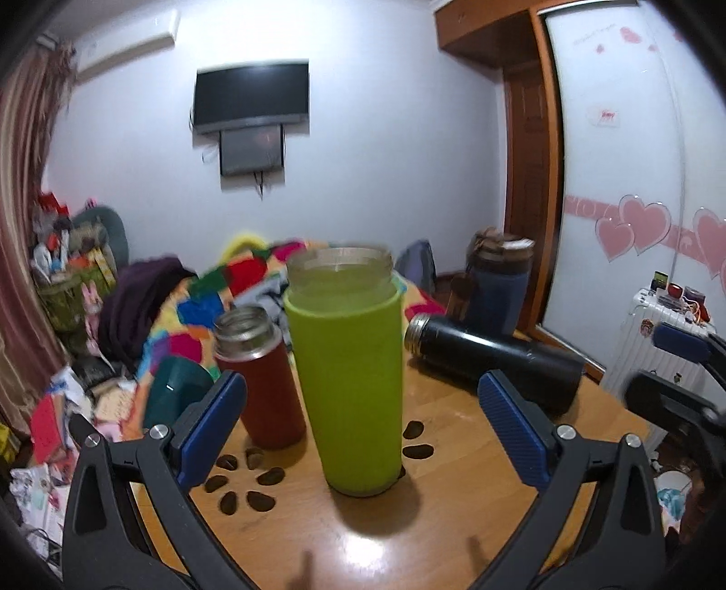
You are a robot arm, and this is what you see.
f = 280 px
- What's the depth to the surface at column 499, row 76 (feet)? Round it.
= 6
- Out of the surface at column 352, row 355 and the surface at column 522, row 136, which one is the farther away?
= surface at column 522, row 136
- Tell me which of the surface at column 453, row 254 and the surface at column 407, row 345 is more distant from the lens.
= surface at column 453, row 254
- What is the distance between the surface at column 527, row 305 and the surface at column 499, row 76, measured point to point (feet)? Round it.
= 7
- Say which is nearer to the lens: the surface at column 201, row 194 or the surface at column 527, row 305.
= surface at column 201, row 194
- How far is it from the surface at column 453, row 254 over to the surface at column 352, row 355 (feet)? Round it.
= 8
- How far does the surface at column 407, row 345 sit from the surface at column 201, row 194 (feet)? Round it.
= 6
